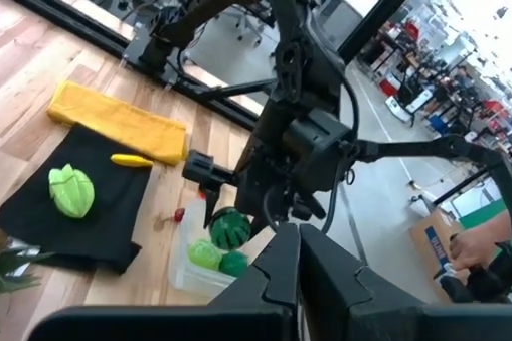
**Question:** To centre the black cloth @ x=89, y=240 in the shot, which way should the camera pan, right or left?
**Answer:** Left.

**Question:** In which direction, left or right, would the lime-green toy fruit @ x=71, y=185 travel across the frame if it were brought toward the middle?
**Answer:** Right.

